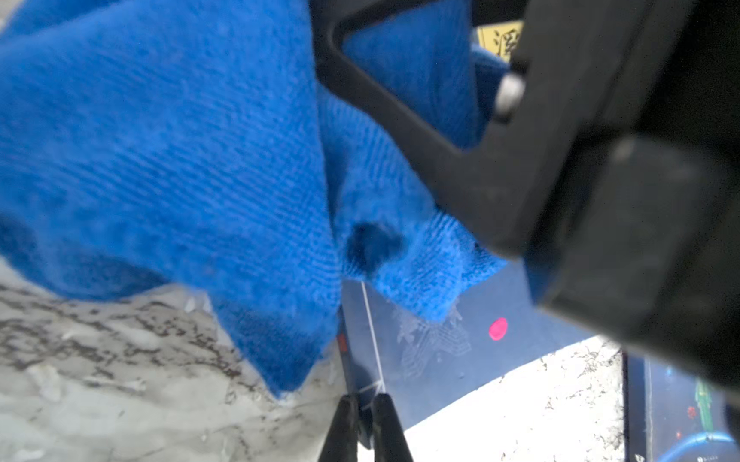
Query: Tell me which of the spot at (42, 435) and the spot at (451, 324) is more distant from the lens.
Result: The spot at (451, 324).
